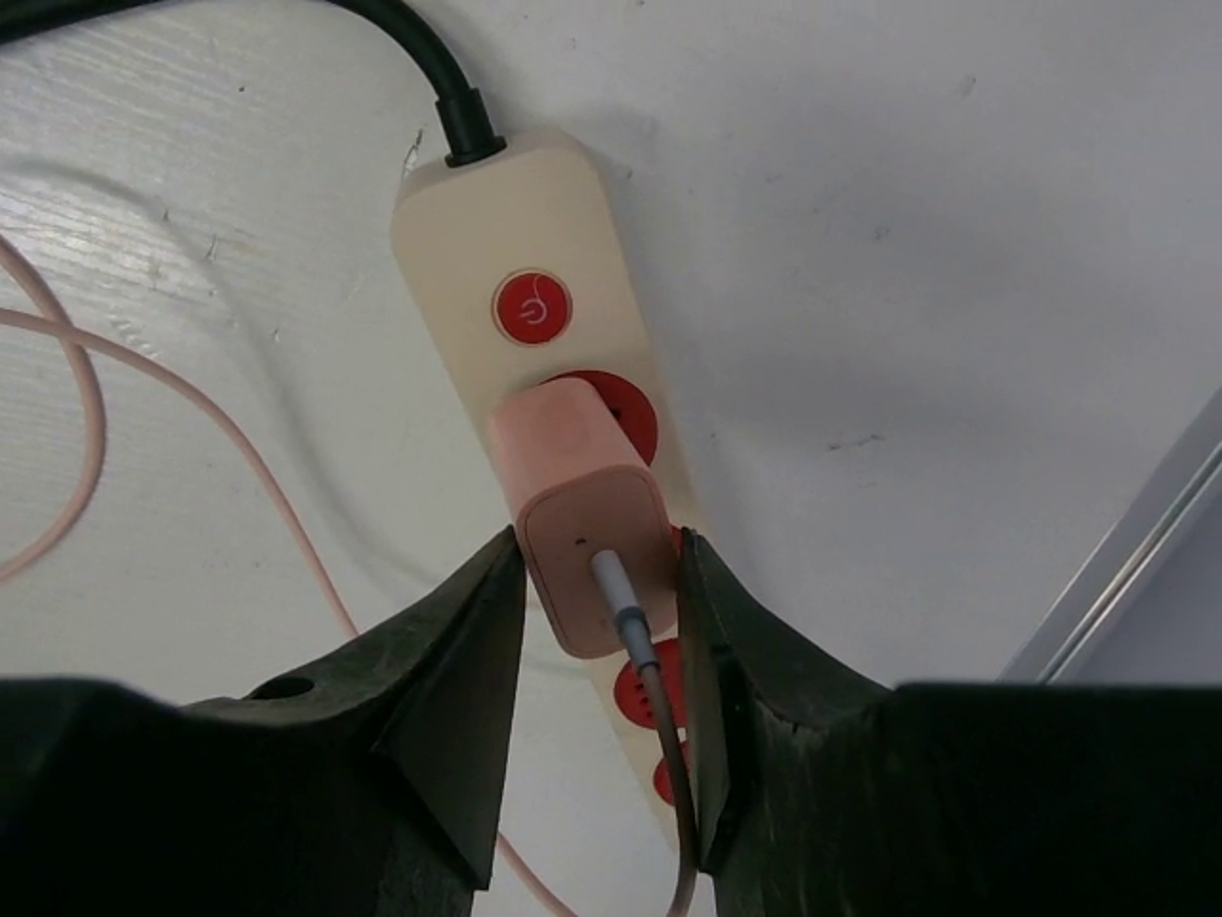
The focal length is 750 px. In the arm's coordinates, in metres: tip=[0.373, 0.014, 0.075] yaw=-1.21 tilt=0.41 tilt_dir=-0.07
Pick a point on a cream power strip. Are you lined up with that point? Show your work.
Cream power strip: pixel (506, 239)
Where the gripper would land: (599, 547)
Error right in the picture: about -0.013 m
Error up in the picture: about 0.053 m
Picture right, in the arm's axes = (cos(yaw), sin(yaw)) = (cos(-1.21), sin(-1.21)) = (0.353, -0.936)
Picture up, in the arm's axes = (-sin(yaw), cos(yaw)) = (0.936, 0.353)
Move = error right * picture right + error up * picture up = -0.013 * (0.353, -0.936) + 0.053 * (0.936, 0.353) = (0.045, 0.031) m
New position = tip + move = (0.373, 0.014) + (0.045, 0.031) = (0.418, 0.045) m
Distance to move = sqrt(0.045^2 + 0.031^2) = 0.055 m
Lined up (within 0.02 m)? 0.055 >= 0.02, so no
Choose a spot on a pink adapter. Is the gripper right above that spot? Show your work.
Pink adapter: pixel (583, 497)
Where the gripper would land: (599, 547)
Error right in the picture: about -0.003 m
Error up in the picture: about 0.017 m
Picture right, in the arm's axes = (cos(yaw), sin(yaw)) = (cos(-1.21), sin(-1.21)) = (0.353, -0.936)
Picture up, in the arm's axes = (-sin(yaw), cos(yaw)) = (0.936, 0.353)
Move = error right * picture right + error up * picture up = -0.003 * (0.353, -0.936) + 0.017 * (0.936, 0.353) = (0.015, 0.009) m
New position = tip + move = (0.373, 0.014) + (0.015, 0.009) = (0.388, 0.023) m
Distance to move = sqrt(0.015^2 + 0.009^2) = 0.017 m
Lined up (within 0.02 m)? 0.017 < 0.02, so yes
